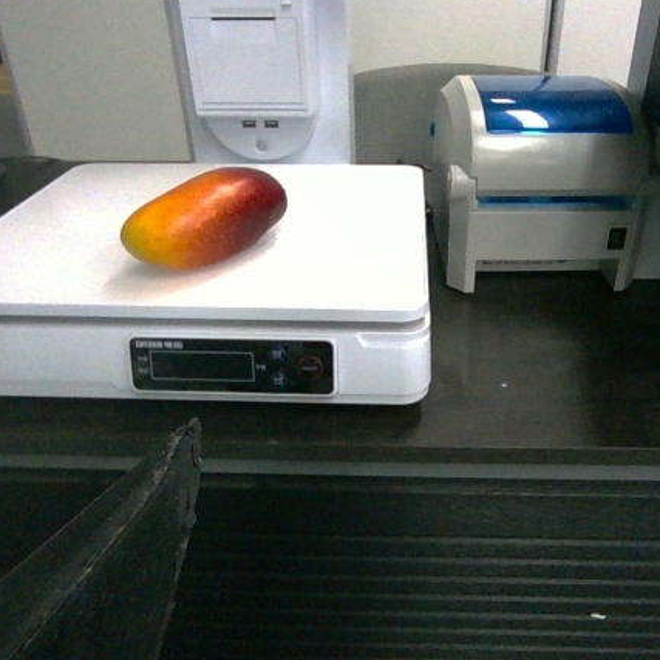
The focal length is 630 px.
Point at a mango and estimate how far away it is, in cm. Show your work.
Pixel: (218, 212)
Edges: (133, 256), (278, 183)
Apparent size = sqrt((278 - 133)^2 + (256 - 183)^2) = 162 px
Physical size: about 11.1 cm
Distance from the camera = focal length * physical size / apparent size = 630 * 11.1 / 162 = 43.2 cm
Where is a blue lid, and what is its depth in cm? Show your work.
Pixel: (521, 104)
Edges: (483, 105), (625, 105)
Apparent size = 625 - 483 = 142 px
Physical size: about 12.0 cm
Distance from the camera = focal length * physical size / apparent size = 630 * 12.0 / 142 = 53.2 cm
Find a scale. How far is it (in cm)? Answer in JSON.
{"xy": [40, 308], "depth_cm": 38.8}
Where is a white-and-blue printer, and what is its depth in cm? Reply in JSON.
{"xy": [541, 156], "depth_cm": 51.2}
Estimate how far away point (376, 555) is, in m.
0.448
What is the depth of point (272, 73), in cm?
61.8
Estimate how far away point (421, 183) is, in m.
0.580
